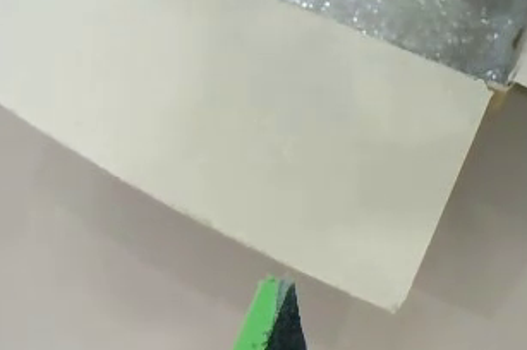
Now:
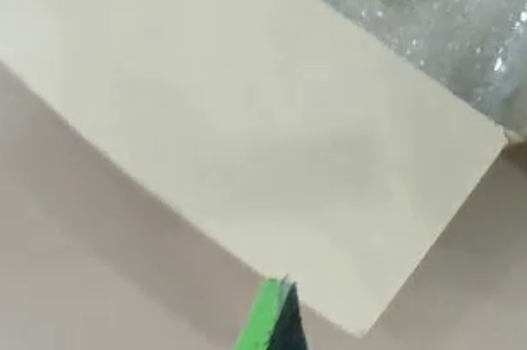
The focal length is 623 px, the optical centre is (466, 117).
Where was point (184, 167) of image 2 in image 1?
[200, 184]
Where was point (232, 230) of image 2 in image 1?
[255, 233]
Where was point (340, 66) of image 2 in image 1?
[311, 56]
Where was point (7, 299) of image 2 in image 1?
[100, 330]
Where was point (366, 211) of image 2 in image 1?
[370, 192]
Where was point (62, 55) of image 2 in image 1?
[79, 109]
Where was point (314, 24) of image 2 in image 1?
[278, 22]
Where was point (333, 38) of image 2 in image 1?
[298, 31]
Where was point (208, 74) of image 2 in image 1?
[199, 94]
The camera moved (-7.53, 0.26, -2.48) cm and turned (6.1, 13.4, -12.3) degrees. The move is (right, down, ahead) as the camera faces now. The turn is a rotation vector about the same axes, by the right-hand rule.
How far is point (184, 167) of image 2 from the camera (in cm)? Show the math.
In image 1: (200, 184)
Lens distortion: too large to triangulate
Estimated depth ≈ 28.9 cm
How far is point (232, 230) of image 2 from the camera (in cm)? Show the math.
In image 1: (255, 233)
Lens distortion: too large to triangulate
Estimated depth ≈ 29.3 cm
